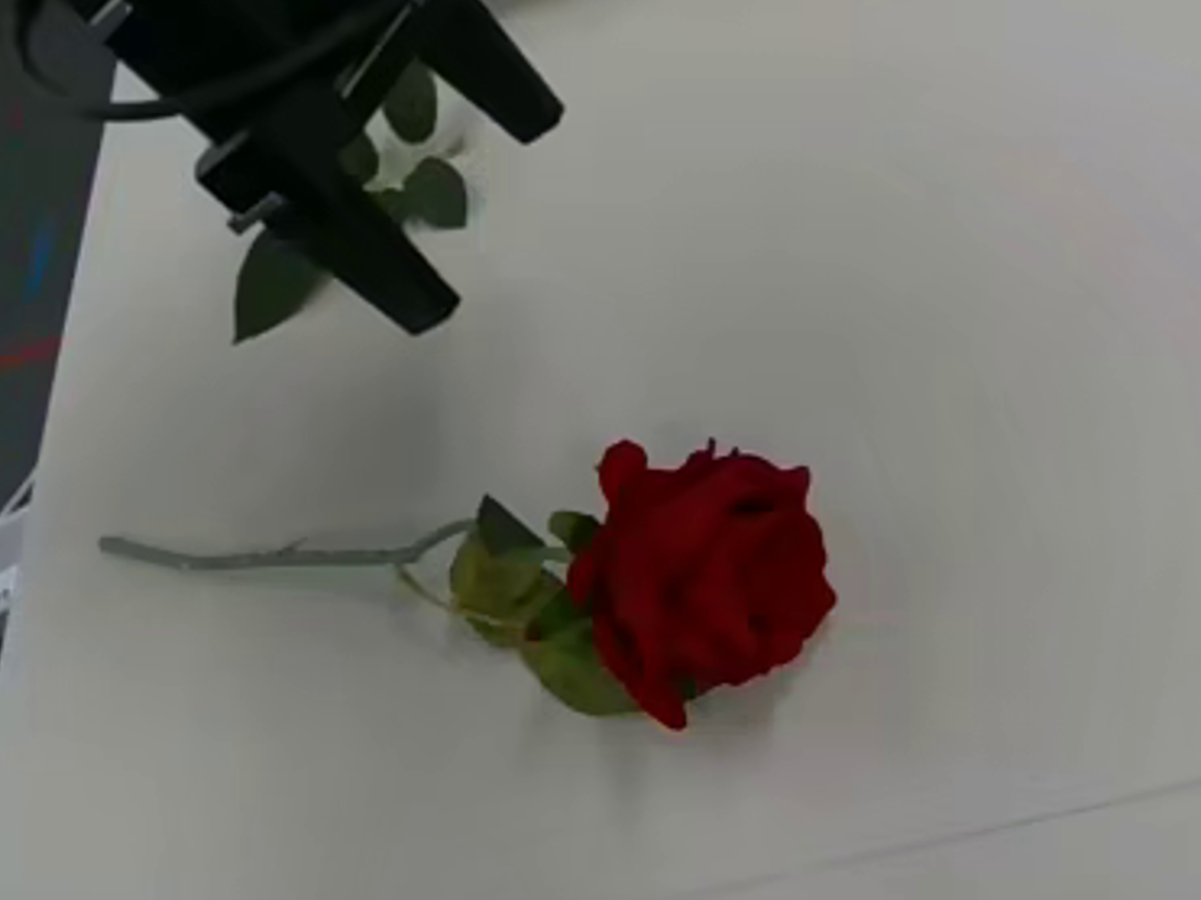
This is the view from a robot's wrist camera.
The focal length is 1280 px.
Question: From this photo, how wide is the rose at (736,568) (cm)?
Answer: 7.9 centimeters

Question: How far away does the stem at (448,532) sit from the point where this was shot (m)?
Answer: 0.473 meters

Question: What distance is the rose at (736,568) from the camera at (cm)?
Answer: 36.7 centimeters

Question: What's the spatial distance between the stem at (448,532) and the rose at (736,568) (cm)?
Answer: 14.2 centimeters

